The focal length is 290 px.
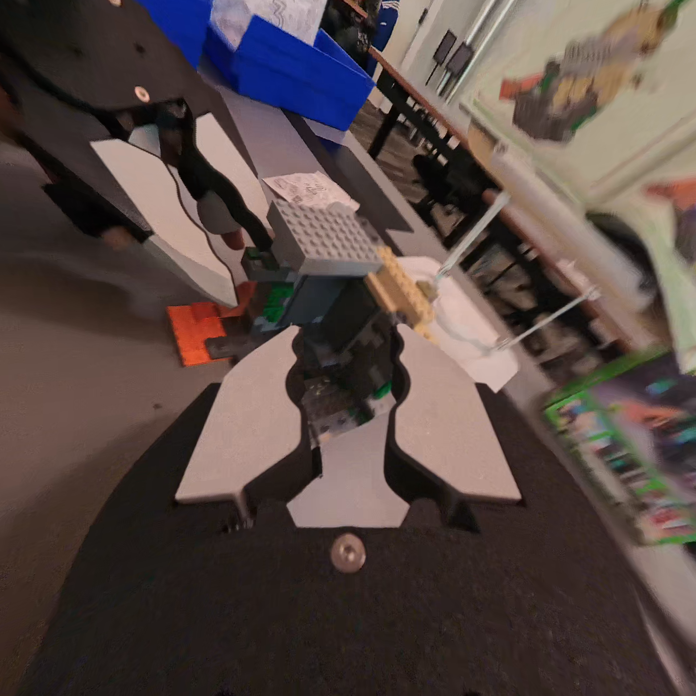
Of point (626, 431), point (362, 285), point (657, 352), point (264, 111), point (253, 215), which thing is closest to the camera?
point (253, 215)

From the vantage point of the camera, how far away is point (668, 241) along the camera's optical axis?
21.5 cm

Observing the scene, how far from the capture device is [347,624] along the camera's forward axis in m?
0.042

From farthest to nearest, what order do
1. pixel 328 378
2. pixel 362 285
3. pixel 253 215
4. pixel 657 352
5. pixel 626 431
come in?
pixel 626 431 > pixel 657 352 > pixel 328 378 > pixel 362 285 > pixel 253 215

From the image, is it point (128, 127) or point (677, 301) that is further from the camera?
point (677, 301)

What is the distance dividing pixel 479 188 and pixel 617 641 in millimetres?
1987

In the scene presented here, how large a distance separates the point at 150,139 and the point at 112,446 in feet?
0.561

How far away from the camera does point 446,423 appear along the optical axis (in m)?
0.079

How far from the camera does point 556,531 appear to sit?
0.184ft

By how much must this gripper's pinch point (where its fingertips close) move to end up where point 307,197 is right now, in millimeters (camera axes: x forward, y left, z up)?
(220, 50, 180)

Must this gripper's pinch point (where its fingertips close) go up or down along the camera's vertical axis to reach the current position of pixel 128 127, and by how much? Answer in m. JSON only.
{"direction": "up", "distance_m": 0.095}

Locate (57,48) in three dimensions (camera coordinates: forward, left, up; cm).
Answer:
(11.7, 11.6, 12.0)

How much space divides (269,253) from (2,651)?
19.8cm

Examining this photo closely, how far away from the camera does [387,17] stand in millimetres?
2995

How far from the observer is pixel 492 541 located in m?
0.054

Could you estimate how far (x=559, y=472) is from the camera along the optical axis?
0.218 feet

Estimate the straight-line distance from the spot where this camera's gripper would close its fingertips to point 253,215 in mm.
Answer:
103

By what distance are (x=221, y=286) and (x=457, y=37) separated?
5.624 meters

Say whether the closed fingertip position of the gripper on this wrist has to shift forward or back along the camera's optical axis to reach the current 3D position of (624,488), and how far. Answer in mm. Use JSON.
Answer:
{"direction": "forward", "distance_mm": 209}

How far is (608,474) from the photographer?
0.361 m

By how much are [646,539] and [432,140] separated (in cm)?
197.9

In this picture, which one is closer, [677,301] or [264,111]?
[677,301]

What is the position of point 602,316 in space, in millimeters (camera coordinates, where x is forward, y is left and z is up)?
(1251, -1089, 134)

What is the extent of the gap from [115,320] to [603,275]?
0.390 meters

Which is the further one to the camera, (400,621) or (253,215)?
(253,215)

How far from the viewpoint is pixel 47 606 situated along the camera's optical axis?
11.2 cm

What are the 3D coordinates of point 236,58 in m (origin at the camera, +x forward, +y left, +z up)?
(0.434, 0.166, 0.430)
